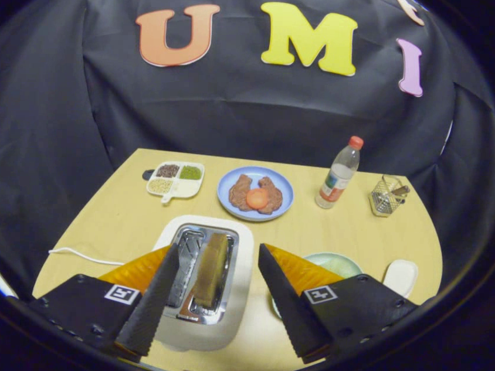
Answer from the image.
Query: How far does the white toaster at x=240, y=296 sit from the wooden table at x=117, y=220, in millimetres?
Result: 374 mm
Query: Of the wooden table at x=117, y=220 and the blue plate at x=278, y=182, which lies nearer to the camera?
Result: the wooden table
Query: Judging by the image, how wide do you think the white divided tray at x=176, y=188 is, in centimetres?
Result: 15.8 cm
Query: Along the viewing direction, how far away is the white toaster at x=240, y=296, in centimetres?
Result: 14.8 cm
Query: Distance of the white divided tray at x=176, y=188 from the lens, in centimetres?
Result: 49.5 cm
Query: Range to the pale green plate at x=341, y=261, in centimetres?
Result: 28.3 cm
